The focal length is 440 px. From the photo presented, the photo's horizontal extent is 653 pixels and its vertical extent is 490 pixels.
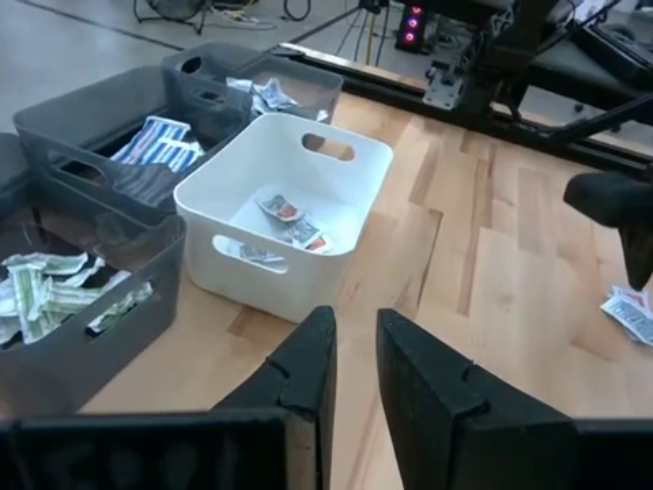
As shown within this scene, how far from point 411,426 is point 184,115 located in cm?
42.4

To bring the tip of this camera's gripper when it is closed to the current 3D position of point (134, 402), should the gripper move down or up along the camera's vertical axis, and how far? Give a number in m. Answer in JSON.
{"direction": "down", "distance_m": 0.076}

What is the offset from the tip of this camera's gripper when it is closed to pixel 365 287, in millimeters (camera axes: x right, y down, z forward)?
(23, 15, 246)

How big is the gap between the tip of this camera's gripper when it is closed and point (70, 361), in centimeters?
19.0

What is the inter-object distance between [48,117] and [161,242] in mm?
172

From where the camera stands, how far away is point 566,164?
20.61 inches

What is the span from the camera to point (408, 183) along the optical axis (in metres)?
0.46

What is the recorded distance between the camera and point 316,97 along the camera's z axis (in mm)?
454

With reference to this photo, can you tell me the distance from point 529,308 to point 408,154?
220mm

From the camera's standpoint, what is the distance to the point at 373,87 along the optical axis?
0.57 metres

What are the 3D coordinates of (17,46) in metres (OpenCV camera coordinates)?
(-1.660, -1.061, 2.309)

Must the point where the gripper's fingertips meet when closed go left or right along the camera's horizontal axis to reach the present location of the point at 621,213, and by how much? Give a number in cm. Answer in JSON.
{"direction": "right", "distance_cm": 18.2}

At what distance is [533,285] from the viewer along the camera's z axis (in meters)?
0.38

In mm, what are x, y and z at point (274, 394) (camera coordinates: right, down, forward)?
(-8, 22, 64)

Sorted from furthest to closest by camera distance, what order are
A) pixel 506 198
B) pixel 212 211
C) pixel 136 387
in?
pixel 506 198
pixel 212 211
pixel 136 387

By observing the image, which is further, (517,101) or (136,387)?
(517,101)

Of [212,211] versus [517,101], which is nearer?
[212,211]

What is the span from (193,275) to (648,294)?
0.38m

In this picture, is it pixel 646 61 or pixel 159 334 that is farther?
pixel 646 61

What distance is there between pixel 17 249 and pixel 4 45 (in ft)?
8.86

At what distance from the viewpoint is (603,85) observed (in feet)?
1.73

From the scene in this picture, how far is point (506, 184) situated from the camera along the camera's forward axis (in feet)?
1.57

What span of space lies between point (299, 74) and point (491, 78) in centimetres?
21.7

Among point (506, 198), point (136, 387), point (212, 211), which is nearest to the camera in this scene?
point (136, 387)

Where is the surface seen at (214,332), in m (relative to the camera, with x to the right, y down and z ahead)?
(-0.077, 0.060, 0.301)

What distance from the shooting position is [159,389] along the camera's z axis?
0.27m

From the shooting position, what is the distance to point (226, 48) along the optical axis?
46.6 centimetres
